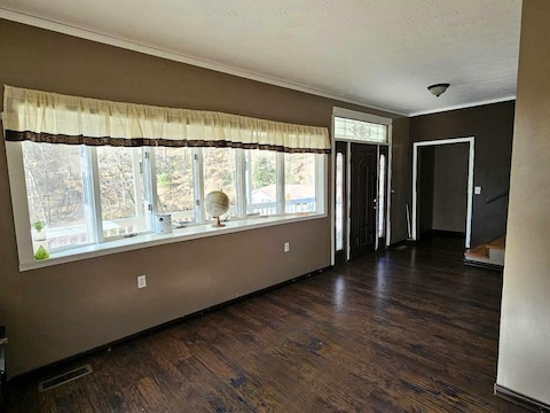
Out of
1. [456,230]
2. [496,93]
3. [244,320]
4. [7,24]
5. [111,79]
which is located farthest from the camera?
[456,230]

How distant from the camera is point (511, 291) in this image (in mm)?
2049

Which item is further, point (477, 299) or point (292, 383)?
point (477, 299)

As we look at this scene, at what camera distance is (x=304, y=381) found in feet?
7.45

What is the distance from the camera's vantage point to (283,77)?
3.74 m

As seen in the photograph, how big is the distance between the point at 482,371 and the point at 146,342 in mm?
2761

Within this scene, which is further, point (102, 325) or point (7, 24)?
point (102, 325)

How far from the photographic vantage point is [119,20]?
7.43 feet

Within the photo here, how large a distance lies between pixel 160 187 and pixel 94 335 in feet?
4.68

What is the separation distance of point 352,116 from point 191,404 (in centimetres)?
442

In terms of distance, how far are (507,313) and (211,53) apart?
10.4ft

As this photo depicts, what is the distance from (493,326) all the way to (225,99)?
3538mm

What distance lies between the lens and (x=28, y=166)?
2.30m

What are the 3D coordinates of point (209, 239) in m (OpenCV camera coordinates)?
(-0.71, 0.35, 3.30)

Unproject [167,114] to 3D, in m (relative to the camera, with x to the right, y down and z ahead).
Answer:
(-1.00, -0.86, 2.88)

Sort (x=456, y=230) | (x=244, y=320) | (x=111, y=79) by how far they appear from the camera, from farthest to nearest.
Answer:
(x=456, y=230)
(x=244, y=320)
(x=111, y=79)

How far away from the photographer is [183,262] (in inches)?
123

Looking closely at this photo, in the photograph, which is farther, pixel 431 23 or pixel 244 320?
pixel 244 320

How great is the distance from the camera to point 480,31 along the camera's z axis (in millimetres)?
2587

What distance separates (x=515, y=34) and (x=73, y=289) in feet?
13.8

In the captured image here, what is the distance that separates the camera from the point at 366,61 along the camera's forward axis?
3.23 m

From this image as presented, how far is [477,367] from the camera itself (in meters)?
2.41

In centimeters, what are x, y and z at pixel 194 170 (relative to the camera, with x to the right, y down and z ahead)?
(-88, -39, 335)
